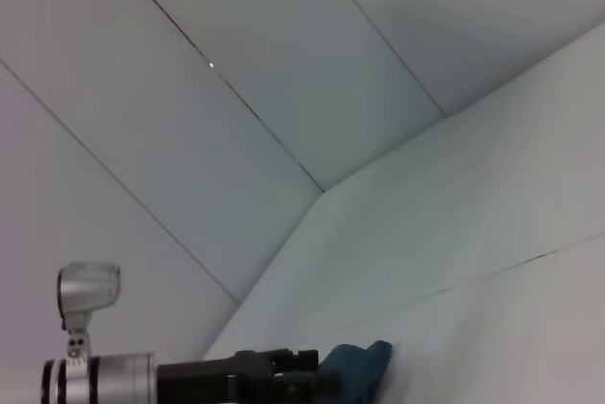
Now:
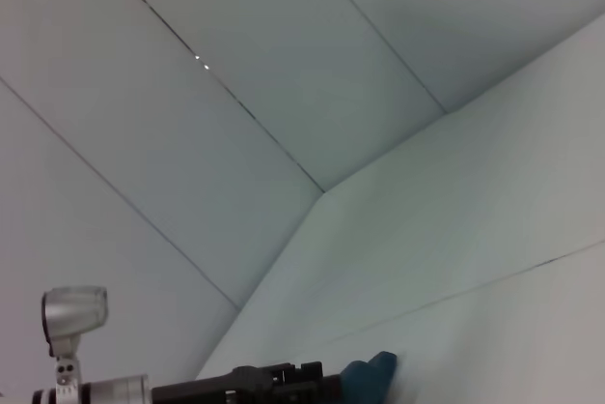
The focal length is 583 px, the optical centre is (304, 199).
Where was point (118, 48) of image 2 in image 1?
[125, 45]
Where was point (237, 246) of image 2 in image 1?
[238, 242]
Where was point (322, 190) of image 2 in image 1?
[322, 190]
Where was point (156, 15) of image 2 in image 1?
[164, 13]
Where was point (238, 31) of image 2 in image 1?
[244, 30]
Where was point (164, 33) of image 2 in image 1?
[171, 31]
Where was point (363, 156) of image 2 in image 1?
[363, 156]
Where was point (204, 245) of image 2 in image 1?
[205, 240]
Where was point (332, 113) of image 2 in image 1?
[334, 113]
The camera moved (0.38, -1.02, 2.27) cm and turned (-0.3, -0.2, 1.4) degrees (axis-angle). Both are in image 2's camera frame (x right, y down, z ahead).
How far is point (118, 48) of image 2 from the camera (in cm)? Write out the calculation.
Same point in image 1: (125, 45)
Lens distortion: small
Corrected for the turn = (125, 45) rotated by (0.3, 0.2, -1.4) degrees = (123, 46)
Parallax in x = 123 - 118 = 5 px, too small to triangulate
Depth by eye ≈ 118.6 cm
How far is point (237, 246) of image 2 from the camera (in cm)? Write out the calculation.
Same point in image 1: (238, 242)
Lens distortion: small
Corrected for the turn = (238, 242) rotated by (0.3, 0.2, -1.4) degrees = (241, 240)
Parallax in y = 240 - 246 = -6 px, too small to triangulate
Depth by eye ≈ 121.5 cm
